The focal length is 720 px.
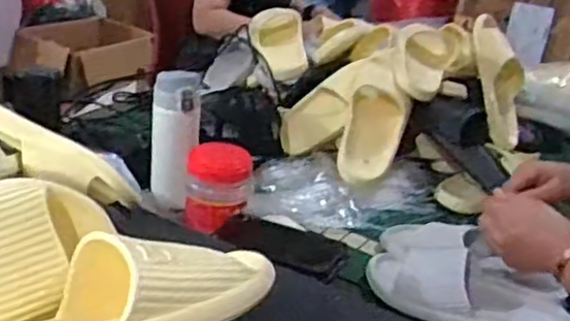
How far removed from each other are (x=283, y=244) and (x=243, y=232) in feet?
0.208

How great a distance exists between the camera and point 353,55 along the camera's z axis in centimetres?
159.9

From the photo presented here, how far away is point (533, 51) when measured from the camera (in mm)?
2541

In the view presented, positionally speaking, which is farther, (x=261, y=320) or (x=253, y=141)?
(x=253, y=141)

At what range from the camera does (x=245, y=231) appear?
3.213 ft

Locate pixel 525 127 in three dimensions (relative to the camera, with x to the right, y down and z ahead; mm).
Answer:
(536, -73, 1635)

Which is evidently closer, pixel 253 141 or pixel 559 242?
pixel 559 242

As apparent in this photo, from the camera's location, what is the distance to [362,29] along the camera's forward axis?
5.168 feet

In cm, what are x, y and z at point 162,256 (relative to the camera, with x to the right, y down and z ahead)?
(-7.9, 6.2, 45.4)

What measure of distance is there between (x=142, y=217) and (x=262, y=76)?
0.777 meters

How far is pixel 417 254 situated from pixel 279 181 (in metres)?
0.301

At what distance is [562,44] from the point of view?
2.740 m

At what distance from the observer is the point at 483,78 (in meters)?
1.501

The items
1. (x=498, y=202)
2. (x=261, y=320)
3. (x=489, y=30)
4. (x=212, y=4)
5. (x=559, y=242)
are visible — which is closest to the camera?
(x=261, y=320)

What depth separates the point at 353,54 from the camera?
1593mm

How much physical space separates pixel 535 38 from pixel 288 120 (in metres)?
1.439

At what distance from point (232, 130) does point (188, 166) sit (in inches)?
14.24

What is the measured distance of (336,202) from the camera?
1180 millimetres

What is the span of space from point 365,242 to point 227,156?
0.265 meters

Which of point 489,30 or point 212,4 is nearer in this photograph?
point 489,30

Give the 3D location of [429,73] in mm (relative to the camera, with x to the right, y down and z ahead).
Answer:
(265, -159, 1344)

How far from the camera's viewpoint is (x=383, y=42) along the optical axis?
1.567 meters

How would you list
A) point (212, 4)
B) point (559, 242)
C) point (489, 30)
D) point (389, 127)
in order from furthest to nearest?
point (212, 4) → point (489, 30) → point (389, 127) → point (559, 242)
